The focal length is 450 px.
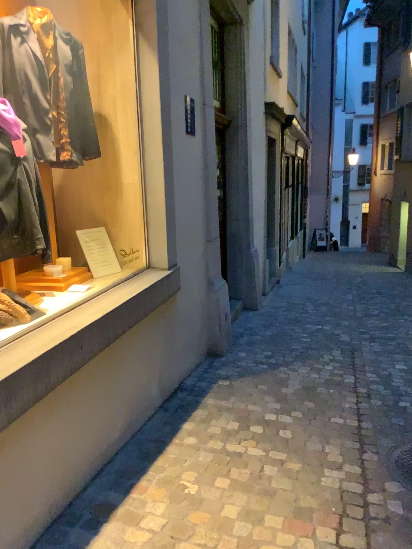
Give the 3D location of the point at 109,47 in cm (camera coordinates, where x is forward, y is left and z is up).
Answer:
(299, 63, 145)

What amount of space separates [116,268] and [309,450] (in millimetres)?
1683

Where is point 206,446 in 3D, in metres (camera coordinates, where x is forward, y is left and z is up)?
(2.59, -0.01, -1.01)

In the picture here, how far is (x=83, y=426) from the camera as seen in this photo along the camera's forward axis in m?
2.13

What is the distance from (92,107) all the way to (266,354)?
2726mm

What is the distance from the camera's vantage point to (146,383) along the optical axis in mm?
2879

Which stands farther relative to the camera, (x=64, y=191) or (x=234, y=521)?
(x=64, y=191)

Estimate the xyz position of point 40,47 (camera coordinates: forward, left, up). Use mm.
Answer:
(2504, 905, 1220)

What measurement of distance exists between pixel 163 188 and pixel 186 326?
113 centimetres

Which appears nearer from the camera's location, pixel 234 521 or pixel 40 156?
pixel 234 521

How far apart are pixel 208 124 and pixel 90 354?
2406mm

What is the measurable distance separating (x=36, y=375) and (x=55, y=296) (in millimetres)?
827

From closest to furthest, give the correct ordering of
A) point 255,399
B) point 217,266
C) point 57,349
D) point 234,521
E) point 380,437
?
point 57,349 → point 234,521 → point 380,437 → point 255,399 → point 217,266

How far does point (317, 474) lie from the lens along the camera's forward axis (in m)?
2.37

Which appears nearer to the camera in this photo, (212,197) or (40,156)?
(40,156)

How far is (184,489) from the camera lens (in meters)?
2.18

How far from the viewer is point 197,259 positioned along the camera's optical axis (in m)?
3.84

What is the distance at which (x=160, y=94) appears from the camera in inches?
124

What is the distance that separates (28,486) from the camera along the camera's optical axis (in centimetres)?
173

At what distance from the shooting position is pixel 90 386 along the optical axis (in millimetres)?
2158

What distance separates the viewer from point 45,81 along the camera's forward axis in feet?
8.30

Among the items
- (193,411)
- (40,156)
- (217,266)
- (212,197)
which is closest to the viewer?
(40,156)

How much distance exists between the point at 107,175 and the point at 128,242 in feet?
1.59
